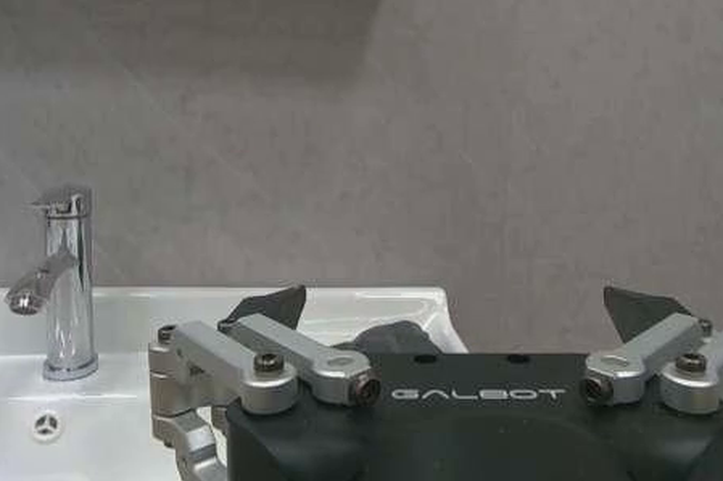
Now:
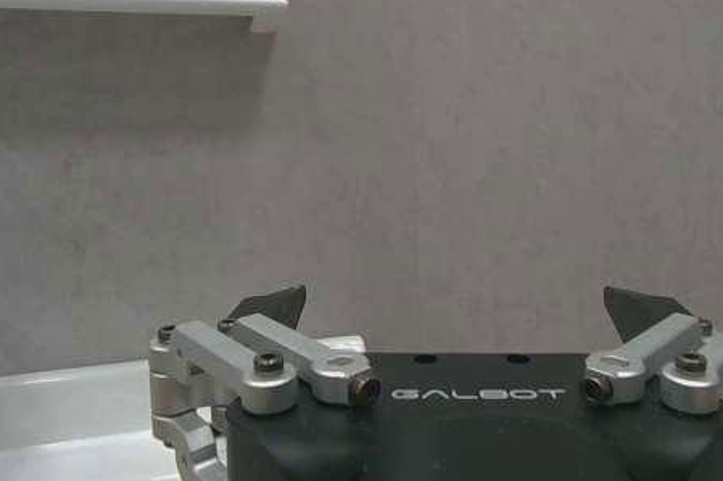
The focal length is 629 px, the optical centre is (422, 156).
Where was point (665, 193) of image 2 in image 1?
out of view
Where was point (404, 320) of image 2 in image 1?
[486, 279]
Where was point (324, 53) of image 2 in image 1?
[431, 9]
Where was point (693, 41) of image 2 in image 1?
out of view
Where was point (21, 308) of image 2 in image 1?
[136, 227]
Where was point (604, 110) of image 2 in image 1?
[710, 88]
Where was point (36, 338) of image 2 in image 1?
[147, 256]
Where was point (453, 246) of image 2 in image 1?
[541, 211]
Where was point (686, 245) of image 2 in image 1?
out of view
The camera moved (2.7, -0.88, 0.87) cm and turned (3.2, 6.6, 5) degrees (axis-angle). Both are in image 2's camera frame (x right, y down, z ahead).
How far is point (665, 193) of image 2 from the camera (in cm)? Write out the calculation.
Match in image 1: out of view, so can't triangulate
Depth ≈ 88.1 cm
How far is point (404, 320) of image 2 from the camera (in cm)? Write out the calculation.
Match in image 1: (486, 279)
Lens distortion: small
Without the rotation = (486, 279) rotated by (-3.2, -6.6, -5) degrees = (426, 312)
Shift in x = 426 − 404 = 22 px
Pixels from centre = 426 − 422 = 4 px
Depth = (focal length × move right − pixels from centre × move ahead) ÷ shift = (629 × 2.7 − 4 × 0.87) ÷ 22 = (1698.3 − 3.48) ÷ 22 = 1694.82 ÷ 22 = 77.0 cm
